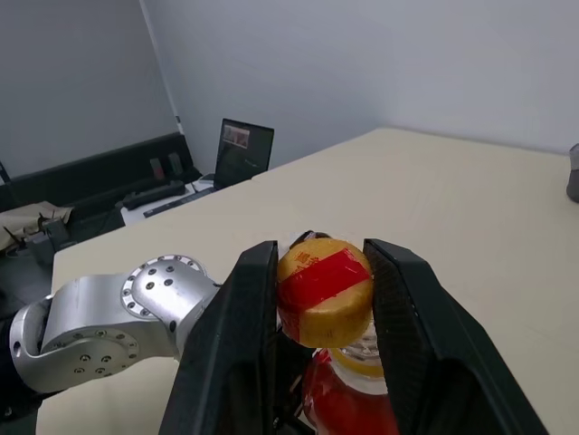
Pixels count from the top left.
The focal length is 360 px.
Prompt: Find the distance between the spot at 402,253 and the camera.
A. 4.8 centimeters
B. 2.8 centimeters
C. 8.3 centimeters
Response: C.

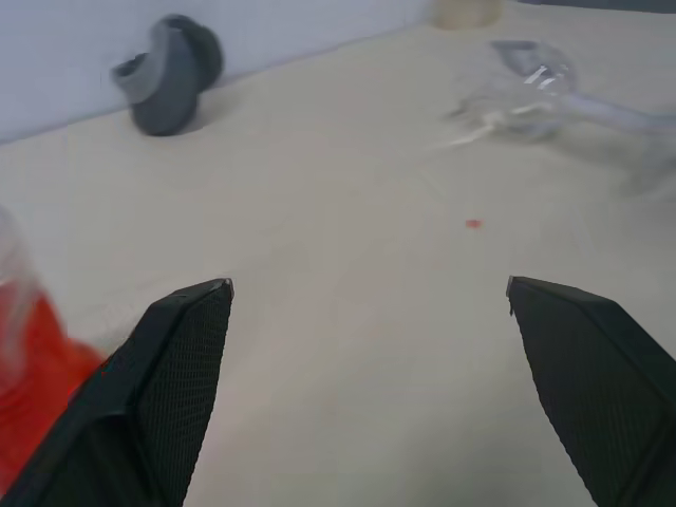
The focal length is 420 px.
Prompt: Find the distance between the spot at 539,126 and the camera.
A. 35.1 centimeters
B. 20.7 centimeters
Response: A.

